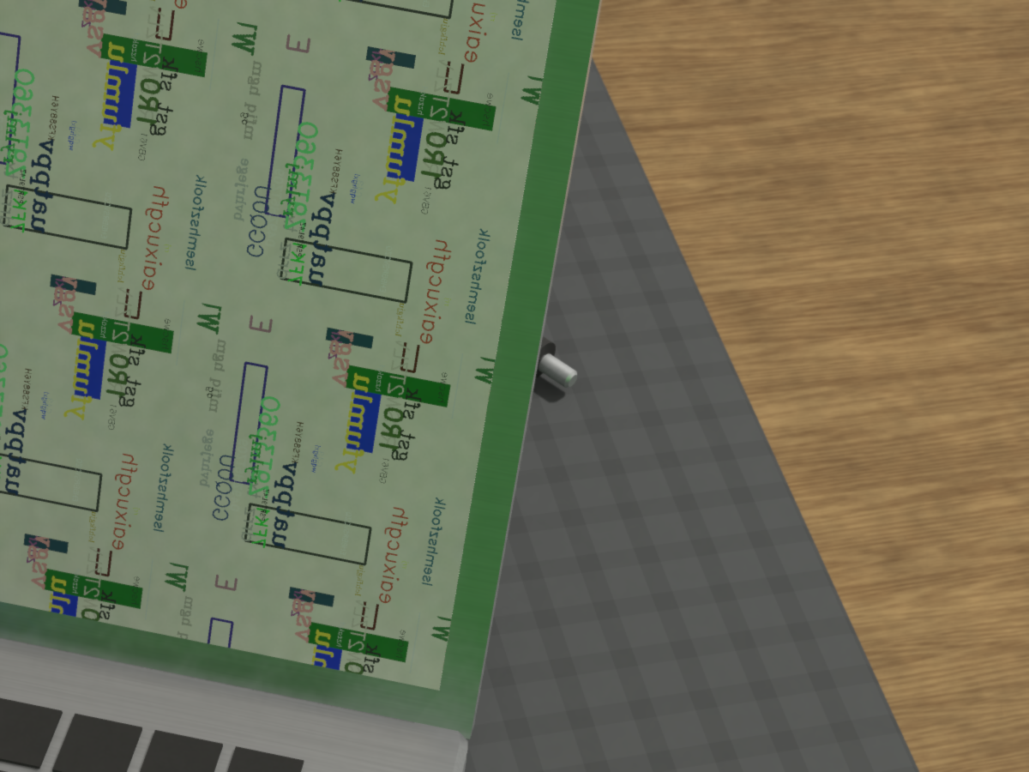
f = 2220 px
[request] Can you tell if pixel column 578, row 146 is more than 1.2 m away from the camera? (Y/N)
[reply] N
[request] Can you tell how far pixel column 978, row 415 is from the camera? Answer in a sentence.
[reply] In camera coordinates, pixel column 978, row 415 has a depth of 1.93 m.
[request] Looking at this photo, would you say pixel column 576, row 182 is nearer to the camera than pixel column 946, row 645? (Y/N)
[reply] Y
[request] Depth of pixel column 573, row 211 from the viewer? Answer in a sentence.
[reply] The z-distance from the camera to pixel column 573, row 211 is 0.67 m.
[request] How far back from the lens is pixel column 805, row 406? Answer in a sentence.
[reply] The picture puts pixel column 805, row 406 at a depth of 1.92 m.
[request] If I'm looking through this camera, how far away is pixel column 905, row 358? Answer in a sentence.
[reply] Along the camera's viewing axis, pixel column 905, row 358 is 1.98 m out.
